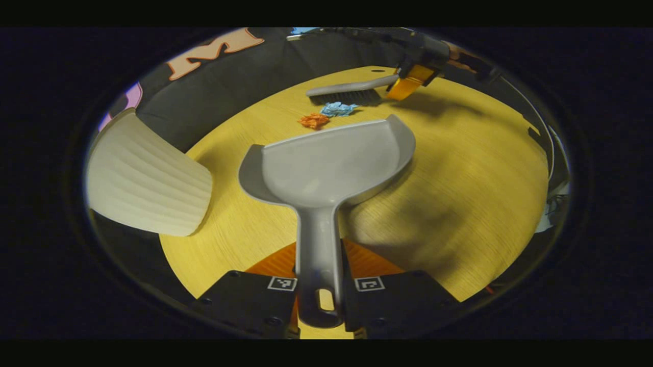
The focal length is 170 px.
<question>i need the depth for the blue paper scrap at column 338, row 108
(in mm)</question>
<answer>I'd say 298 millimetres.</answer>
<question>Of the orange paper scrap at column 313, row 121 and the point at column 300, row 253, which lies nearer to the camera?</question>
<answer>That's the point at column 300, row 253.</answer>
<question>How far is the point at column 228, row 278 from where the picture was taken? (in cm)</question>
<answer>About 6.3 centimetres.</answer>
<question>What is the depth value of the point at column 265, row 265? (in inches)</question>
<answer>Somewhere near 3.6 inches.</answer>
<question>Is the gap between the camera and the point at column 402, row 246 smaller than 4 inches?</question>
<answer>No</answer>
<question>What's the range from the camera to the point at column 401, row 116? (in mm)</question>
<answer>The depth is 264 millimetres.</answer>
